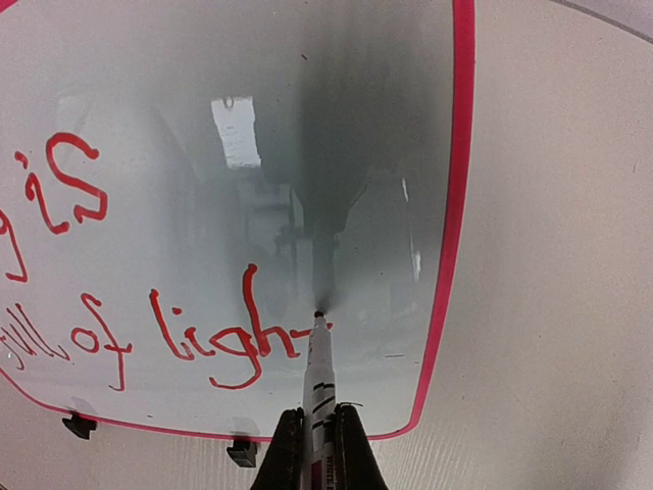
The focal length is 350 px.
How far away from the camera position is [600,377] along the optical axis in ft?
0.720

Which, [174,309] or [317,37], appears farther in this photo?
[174,309]

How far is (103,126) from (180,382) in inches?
5.78

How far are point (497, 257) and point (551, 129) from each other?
0.438 feet

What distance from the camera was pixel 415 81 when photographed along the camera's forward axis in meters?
0.088

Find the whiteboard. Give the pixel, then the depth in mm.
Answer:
(337, 123), 96 mm

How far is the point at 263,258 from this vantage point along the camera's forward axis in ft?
0.415

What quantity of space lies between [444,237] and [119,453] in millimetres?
330

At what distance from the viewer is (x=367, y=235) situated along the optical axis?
0.119m

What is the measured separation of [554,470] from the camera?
8.34 inches

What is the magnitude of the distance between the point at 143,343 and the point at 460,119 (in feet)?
0.571

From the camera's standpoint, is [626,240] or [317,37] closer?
[317,37]

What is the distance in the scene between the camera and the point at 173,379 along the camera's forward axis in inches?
7.11

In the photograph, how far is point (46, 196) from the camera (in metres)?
0.111

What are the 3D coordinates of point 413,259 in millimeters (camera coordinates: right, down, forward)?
(34, 5, 125)

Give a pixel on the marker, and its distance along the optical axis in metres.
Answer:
(319, 370), 0.110 metres

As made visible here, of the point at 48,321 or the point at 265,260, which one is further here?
the point at 48,321

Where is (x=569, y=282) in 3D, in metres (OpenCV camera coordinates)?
(0.203, 0.029, 0.235)

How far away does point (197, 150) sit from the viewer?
10.2 cm
